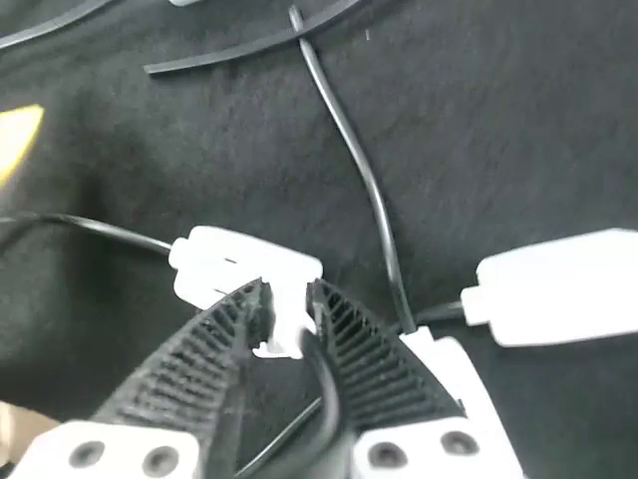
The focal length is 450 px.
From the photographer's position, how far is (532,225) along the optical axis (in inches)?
6.37

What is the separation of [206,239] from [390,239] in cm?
6.8

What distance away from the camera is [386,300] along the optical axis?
170 mm

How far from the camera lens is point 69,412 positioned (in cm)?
19.3

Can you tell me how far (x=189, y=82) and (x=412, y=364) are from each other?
0.14 m

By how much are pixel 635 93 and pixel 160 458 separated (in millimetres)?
181

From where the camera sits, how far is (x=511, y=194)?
0.535 ft

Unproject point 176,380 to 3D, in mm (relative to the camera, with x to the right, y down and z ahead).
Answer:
(-27, 30, 91)

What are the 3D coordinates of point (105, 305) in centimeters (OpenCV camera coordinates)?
(-8.7, 3.1, 19.0)

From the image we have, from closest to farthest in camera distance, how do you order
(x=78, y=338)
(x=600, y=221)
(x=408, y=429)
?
(x=408, y=429) → (x=600, y=221) → (x=78, y=338)

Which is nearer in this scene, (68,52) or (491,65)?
(491,65)

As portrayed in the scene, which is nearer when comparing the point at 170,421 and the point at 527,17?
the point at 170,421

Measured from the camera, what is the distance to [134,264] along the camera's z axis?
18.8 cm

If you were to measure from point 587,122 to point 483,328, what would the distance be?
0.08m

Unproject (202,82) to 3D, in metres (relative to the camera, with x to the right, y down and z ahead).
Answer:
(-0.044, -0.060, 0.183)

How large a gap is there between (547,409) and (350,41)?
152 millimetres

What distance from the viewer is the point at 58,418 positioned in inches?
7.61

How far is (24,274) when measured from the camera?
0.20 metres

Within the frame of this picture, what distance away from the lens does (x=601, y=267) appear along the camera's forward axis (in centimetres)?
13.9

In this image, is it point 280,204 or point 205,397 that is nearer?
point 205,397

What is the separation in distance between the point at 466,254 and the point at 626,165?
6.2 cm

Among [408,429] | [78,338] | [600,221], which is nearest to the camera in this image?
[408,429]

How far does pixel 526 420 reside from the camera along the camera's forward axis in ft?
0.53
